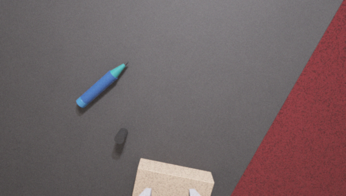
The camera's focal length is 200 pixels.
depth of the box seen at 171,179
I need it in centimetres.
35.3
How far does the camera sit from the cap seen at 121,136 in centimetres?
33.7
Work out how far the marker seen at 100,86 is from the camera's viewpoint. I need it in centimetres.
33.2
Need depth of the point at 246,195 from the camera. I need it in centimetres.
120.2
